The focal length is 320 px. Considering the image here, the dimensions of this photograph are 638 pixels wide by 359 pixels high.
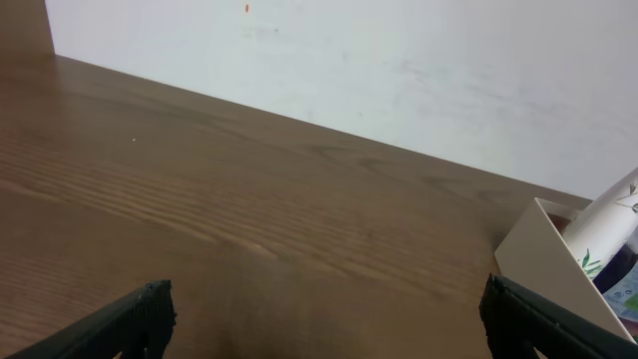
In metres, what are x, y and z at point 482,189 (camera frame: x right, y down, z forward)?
(0.281, 0.018, 0.564)

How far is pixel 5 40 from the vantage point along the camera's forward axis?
1.758 ft

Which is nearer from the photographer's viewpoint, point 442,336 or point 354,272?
point 442,336

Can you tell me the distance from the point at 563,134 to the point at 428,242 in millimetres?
387

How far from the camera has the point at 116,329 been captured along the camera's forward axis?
0.070m

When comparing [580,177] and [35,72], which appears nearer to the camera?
[35,72]

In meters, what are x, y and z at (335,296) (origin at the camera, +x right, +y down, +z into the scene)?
(0.012, 0.110, 0.304)

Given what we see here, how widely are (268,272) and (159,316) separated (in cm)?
22.7

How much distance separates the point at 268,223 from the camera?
366 mm

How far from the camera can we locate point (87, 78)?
562 mm

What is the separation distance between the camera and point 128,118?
0.484 meters

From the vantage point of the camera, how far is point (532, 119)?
1.878ft

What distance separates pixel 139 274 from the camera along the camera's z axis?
27.5 centimetres

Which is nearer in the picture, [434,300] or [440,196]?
[434,300]

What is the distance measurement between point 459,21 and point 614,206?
1.180ft

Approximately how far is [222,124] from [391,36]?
31.3cm

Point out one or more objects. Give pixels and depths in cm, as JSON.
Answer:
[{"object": "pale wall", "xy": [400, 69], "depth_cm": 55.5}]

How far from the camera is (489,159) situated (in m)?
0.620
